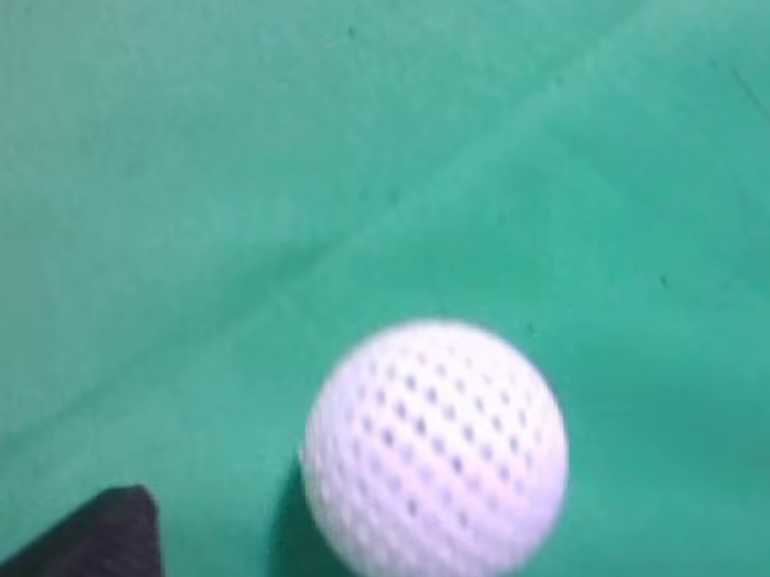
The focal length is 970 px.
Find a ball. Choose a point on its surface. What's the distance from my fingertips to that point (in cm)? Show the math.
Where the fingertips would meet: pixel (496, 561), depth ~ 12.0 cm
Ball: pixel (435, 459), depth ~ 12.9 cm
Ahead = object depth - fingertip depth = 12.9 - 12.0 = 0.9 cm
Right of the fingertips ~ -0.8 cm
Down from the fingertips ~ -1.1 cm
Straight-line distance = sqrt(ahead**2 + right**2 + down**2) = sqrt(0.9**2 + (-0.8)**2 + (-1.1)**2) = 1.6 cm
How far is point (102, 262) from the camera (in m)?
0.159
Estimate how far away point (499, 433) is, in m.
0.133
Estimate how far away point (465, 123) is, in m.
0.168
